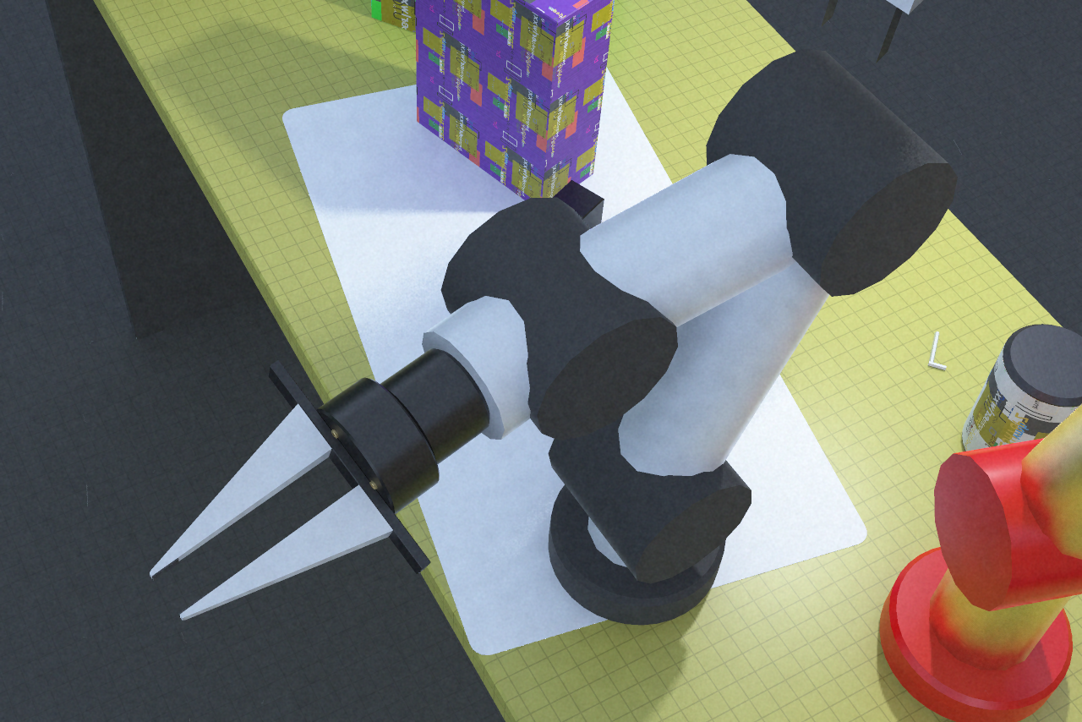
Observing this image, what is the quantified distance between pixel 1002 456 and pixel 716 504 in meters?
0.179

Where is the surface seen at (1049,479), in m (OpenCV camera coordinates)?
(0.281, 0.066, 0.797)

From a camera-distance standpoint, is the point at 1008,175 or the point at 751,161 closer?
the point at 751,161

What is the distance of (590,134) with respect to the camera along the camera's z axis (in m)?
1.218

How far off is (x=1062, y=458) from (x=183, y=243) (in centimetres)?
148.9

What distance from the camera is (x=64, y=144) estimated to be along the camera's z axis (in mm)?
2361

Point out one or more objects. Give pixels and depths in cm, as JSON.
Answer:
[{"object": "hex key", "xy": [933, 353], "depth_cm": 116.2}]

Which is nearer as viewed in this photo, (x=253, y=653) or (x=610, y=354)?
(x=610, y=354)

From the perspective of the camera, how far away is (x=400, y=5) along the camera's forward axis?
4.429ft

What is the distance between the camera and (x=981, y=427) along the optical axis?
3.522 ft

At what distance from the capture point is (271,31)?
1.358 meters

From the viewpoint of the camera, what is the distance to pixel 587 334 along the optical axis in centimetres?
75.8

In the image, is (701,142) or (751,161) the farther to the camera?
(701,142)

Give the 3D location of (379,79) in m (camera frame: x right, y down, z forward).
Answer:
(-0.149, -0.260, 1.327)

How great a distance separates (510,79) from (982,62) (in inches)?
67.44

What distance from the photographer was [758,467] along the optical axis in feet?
3.572

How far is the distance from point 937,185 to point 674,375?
196 millimetres

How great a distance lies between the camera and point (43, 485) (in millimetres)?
1965
